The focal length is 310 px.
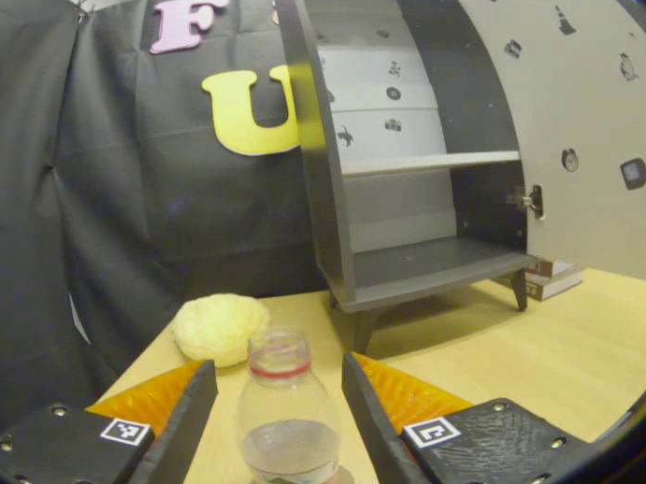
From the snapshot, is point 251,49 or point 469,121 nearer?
point 469,121

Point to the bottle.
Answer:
[289, 427]

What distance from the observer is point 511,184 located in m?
0.504

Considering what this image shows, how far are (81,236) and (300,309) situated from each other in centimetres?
70.5

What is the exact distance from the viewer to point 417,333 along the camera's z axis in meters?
0.560

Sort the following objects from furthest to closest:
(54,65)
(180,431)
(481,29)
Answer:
(54,65), (481,29), (180,431)

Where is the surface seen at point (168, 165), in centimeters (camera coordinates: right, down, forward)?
(-43.1, -24.0, 73.4)

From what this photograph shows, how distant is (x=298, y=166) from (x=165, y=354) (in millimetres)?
639

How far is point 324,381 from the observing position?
1.462 ft

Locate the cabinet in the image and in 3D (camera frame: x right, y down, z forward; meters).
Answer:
(408,146), at (0.228, -0.273, 0.718)

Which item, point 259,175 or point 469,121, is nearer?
point 469,121

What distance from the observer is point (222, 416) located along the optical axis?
0.353m

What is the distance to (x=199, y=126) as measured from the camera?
745mm

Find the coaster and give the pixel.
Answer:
(341, 483)

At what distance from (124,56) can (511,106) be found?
112.8 centimetres

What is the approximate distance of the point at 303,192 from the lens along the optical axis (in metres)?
0.818

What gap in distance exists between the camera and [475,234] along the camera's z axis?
0.674m

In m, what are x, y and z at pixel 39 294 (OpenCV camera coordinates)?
(-0.746, 0.193, 0.523)

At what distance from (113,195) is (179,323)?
1.695 feet

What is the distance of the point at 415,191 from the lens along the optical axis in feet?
2.330
